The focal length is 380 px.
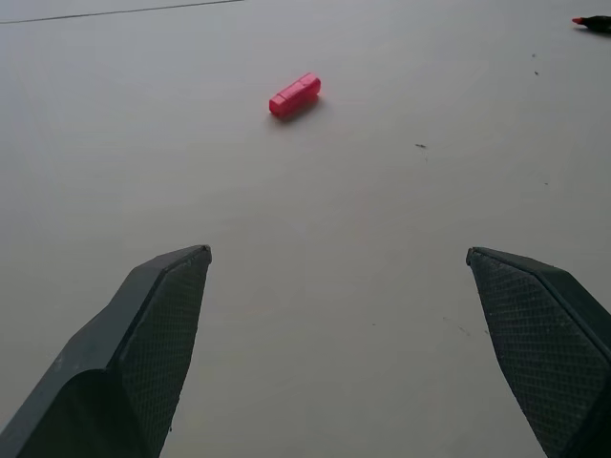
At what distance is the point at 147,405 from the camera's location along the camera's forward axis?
0.06 meters

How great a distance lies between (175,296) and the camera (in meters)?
0.08

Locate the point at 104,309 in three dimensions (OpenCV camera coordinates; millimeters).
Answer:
(-36, 14, 67)

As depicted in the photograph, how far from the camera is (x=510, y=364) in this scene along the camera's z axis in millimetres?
81

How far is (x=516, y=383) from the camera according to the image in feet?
0.26

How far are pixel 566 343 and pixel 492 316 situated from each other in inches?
1.03

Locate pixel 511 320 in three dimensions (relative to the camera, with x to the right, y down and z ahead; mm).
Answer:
(45, 20, 82)

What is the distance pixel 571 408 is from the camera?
62 millimetres

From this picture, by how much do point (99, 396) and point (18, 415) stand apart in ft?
0.04

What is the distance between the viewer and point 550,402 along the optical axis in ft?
0.22

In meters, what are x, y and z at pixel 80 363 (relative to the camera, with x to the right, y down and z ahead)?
(-0.033, 0.020, 0.055)

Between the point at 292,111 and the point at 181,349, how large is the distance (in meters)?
0.16

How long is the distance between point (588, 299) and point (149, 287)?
81 mm

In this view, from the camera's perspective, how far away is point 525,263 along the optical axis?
0.08 meters

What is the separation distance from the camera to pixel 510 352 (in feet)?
0.27

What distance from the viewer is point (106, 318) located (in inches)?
2.48

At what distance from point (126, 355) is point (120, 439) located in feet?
0.05

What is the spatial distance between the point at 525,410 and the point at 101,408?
0.08 m
